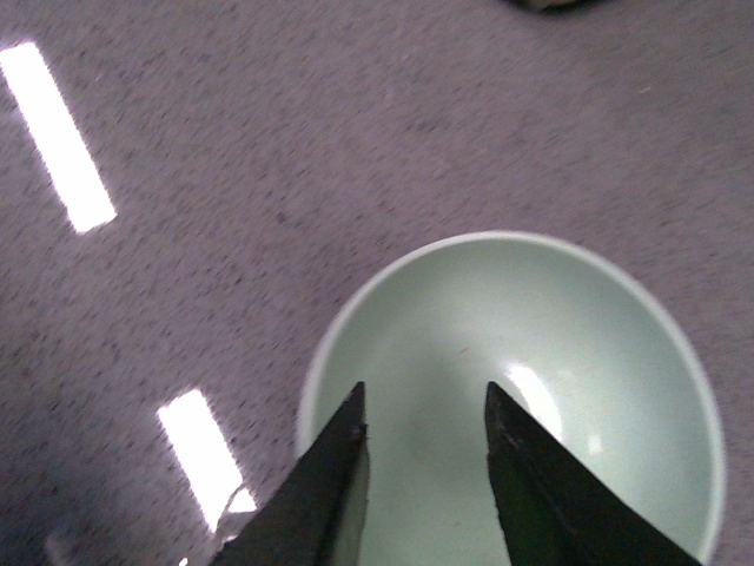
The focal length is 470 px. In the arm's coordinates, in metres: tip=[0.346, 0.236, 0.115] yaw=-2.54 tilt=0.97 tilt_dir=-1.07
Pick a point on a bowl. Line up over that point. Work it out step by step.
Bowl: pixel (527, 313)
Where the gripper would land: (357, 450)
Gap right in the picture ≈ 0.065 m
Gap up in the picture ≈ 0.052 m
Picture right, in the arm's axes = (cos(yaw), sin(yaw)) = (cos(-2.54), sin(-2.54)) = (-0.824, -0.566)
Picture up, in the arm's axes = (-sin(yaw), cos(yaw)) = (0.566, -0.824)
Move = gap right × picture right + gap up × picture up = 0.065 × (-0.824, -0.566) + 0.052 × (0.566, -0.824) = (-0.024, -0.080) m
New position = tip + move = (0.346, 0.236) + (-0.024, -0.080) = (0.322, 0.156) m
Distance to move = √((-0.024)² + (-0.080)²) = 0.084 m
Already lined up (within 0.02 m)? 0.084 ≥ 0.02, so no
